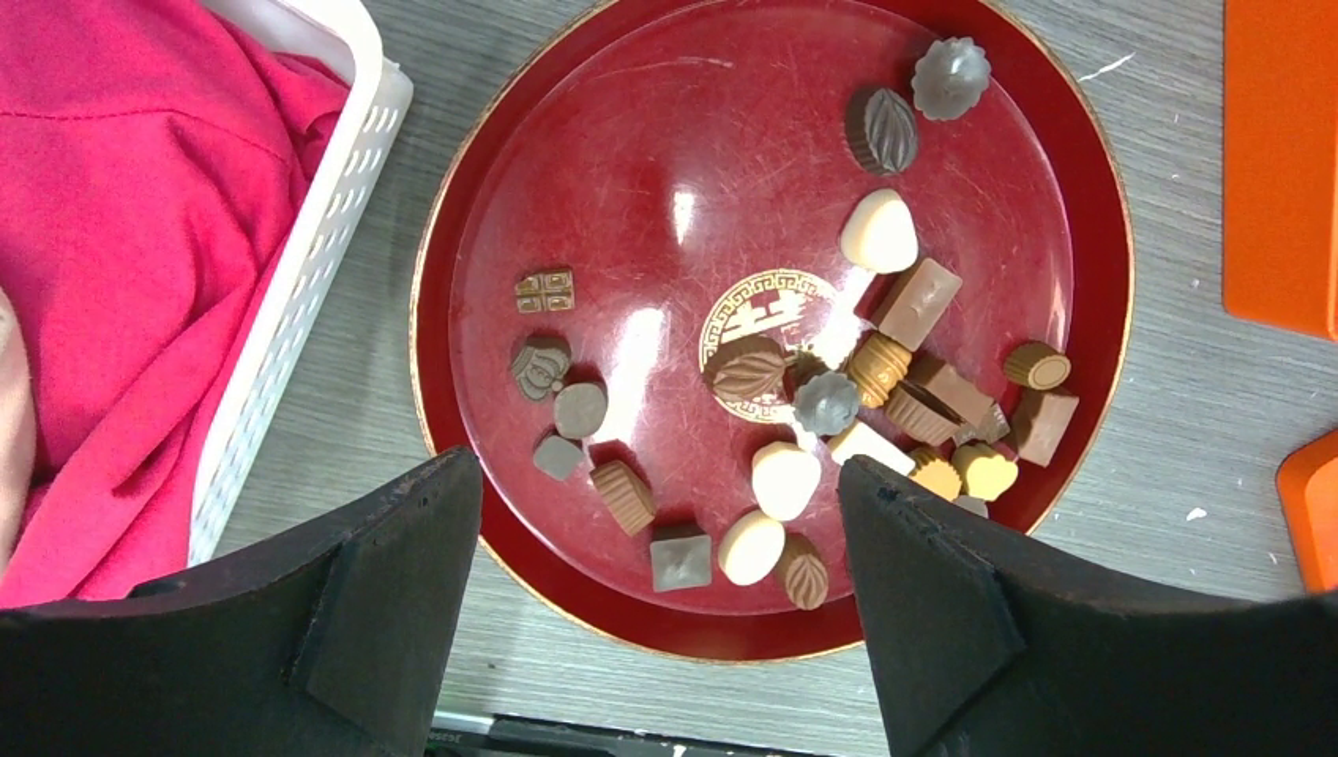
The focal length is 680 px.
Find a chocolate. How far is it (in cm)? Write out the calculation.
Position in the image: (912, 308)
Opposite edges: (892, 338), (940, 266)
Span in pixels = √((940 - 892)² + (338 - 266)²) = 87 px
Physical span ≈ 3.5 cm
Depth = focal length · physical span / span in pixels = 680 · 3.5 / 87 = 27.4 cm
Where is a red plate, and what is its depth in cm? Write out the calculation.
Position in the image: (657, 172)
Opposite edges: (414, 330), (1125, 330)
Span in pixels = 1125 - 414 = 711 px
Physical span ≈ 30.0 cm
Depth = focal length · physical span / span in pixels = 680 · 30.0 / 711 = 28.7 cm
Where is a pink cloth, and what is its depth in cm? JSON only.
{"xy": [164, 125], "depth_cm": 18.8}
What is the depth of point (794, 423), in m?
0.32
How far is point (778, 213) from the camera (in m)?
0.28
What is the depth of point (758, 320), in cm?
29.7
